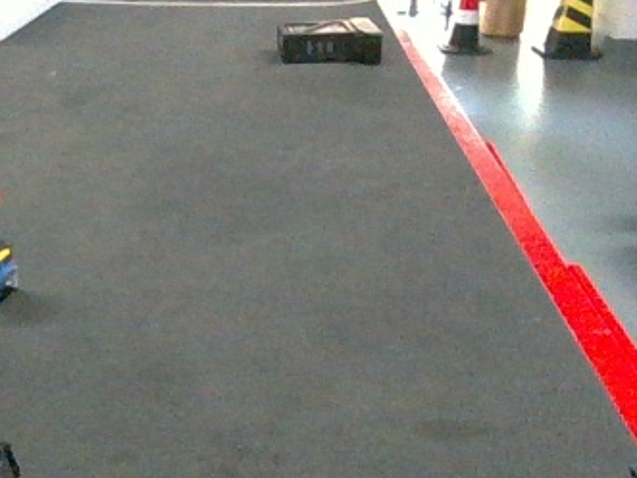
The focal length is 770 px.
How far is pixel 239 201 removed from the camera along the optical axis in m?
0.70

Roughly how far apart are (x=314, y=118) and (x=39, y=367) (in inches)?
20.90

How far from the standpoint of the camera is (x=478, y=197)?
739 mm

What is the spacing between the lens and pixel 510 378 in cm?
48.4

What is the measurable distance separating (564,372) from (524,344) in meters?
0.04

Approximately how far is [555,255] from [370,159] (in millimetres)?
237

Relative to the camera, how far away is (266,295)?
55.7cm

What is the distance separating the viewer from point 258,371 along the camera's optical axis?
47.5cm

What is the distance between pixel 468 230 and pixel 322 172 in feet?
0.55

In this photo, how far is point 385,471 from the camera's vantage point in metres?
0.40

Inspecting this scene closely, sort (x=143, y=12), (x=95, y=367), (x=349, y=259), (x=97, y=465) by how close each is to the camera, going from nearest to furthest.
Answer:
(x=97, y=465), (x=95, y=367), (x=349, y=259), (x=143, y=12)

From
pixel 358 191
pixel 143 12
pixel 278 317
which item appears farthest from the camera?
pixel 143 12

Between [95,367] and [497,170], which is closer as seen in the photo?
[95,367]

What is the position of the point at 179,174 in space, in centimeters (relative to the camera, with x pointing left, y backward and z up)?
(13.6, -75.2, 6.2)

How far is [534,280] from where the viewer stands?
0.60 m

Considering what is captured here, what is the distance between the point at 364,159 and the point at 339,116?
5.21 inches

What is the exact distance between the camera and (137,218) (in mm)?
661

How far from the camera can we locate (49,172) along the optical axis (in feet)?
2.43

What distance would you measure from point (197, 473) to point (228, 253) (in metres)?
0.24

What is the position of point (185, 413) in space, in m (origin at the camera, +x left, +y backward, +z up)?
(0.076, -0.433, -0.100)

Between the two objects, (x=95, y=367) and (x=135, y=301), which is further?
(x=135, y=301)

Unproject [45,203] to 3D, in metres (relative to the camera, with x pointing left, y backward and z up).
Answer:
(0.245, -0.680, 0.032)

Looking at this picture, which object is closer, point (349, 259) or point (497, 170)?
point (349, 259)
